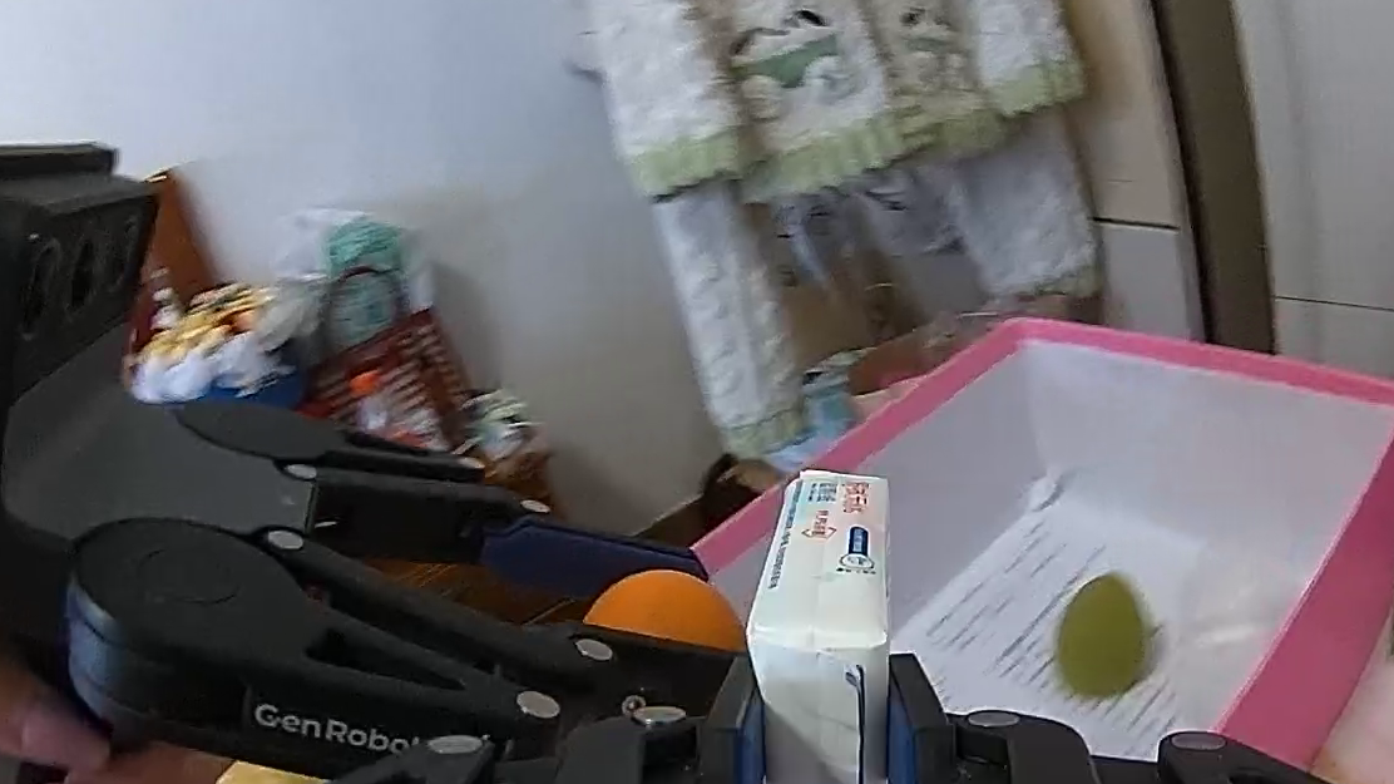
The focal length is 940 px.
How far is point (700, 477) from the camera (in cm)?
177.0
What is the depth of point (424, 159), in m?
1.312
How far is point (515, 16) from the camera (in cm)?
132.3
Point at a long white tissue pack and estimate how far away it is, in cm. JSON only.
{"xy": [822, 591], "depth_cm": 13.8}
